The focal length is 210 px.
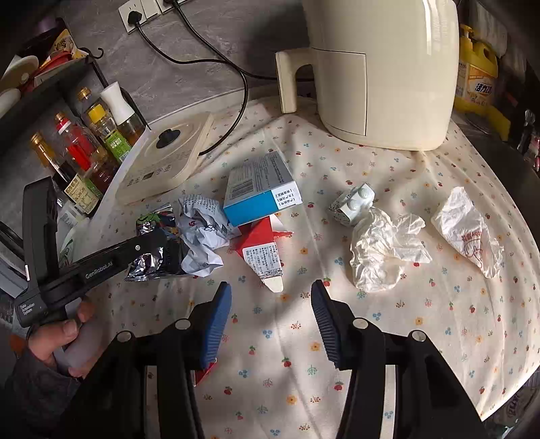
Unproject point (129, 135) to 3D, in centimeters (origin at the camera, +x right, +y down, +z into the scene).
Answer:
(-31.9, -22.0, 35.6)

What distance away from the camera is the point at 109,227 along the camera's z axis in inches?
11.13

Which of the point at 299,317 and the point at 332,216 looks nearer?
the point at 299,317

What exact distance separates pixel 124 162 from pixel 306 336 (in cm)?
46.0

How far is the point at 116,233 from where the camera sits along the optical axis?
0.885ft

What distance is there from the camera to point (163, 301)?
0.618ft

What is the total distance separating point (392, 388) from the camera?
4.02 inches

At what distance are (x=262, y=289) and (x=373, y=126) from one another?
0.736ft

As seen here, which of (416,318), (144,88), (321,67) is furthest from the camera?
(144,88)

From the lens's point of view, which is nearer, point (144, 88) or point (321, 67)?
point (321, 67)

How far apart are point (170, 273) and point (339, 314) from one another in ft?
0.539

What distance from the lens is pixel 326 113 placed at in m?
0.241

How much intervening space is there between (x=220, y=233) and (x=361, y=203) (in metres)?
0.128

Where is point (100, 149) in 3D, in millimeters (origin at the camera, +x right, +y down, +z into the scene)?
(-358, -174, 302)

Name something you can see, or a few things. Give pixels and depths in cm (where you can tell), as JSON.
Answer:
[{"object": "cream air fryer", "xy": [385, 68]}, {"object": "yellow detergent bottle", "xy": [476, 78]}, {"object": "crumpled clear plastic film", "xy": [381, 253]}, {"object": "crumpled printed paper", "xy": [200, 232], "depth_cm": 16.6}, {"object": "white plastic bag", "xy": [469, 230]}, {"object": "white blister pack", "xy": [354, 202], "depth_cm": 17.2}]

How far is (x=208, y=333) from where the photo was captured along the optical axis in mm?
69

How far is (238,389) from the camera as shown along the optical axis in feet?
0.422

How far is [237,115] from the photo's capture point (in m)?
0.350
